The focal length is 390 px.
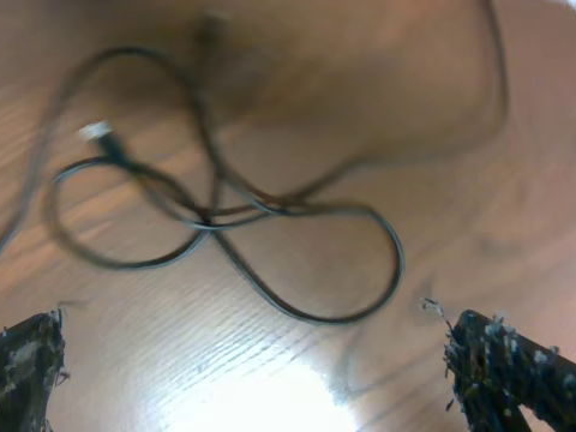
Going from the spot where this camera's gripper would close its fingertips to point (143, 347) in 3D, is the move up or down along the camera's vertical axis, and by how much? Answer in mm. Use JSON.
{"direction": "down", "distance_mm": 64}

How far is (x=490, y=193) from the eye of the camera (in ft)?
1.152

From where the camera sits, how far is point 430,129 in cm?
34.1

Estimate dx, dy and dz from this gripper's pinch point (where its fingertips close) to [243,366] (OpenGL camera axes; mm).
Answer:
(-25, -82, -204)

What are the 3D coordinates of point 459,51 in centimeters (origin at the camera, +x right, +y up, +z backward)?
(14.7, 14.3, -35.1)

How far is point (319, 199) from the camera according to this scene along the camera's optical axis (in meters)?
0.317

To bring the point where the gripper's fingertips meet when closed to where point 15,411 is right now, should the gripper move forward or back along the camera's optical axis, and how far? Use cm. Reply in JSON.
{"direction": "back", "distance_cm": 2.1}

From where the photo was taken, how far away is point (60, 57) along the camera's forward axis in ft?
0.909

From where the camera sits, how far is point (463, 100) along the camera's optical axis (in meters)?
0.350

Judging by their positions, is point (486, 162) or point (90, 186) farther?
point (486, 162)

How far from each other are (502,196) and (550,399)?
1.036 ft

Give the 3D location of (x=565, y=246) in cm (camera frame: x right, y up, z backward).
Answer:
(24.2, -2.7, -36.6)

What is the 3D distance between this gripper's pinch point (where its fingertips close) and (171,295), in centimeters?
21.1

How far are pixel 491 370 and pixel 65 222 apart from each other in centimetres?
28.1

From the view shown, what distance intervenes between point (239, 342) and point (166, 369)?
58 millimetres

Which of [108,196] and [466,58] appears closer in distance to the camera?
[108,196]

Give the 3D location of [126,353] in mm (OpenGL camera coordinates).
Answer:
(-121, -103, -279)

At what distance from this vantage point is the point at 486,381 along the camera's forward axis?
89 millimetres

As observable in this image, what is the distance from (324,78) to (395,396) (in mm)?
265

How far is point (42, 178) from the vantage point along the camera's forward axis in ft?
0.889

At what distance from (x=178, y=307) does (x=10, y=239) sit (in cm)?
13.3

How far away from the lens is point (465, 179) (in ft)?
1.137

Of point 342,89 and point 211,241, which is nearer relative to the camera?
point 211,241

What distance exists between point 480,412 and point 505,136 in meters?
0.324

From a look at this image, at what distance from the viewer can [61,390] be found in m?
0.268
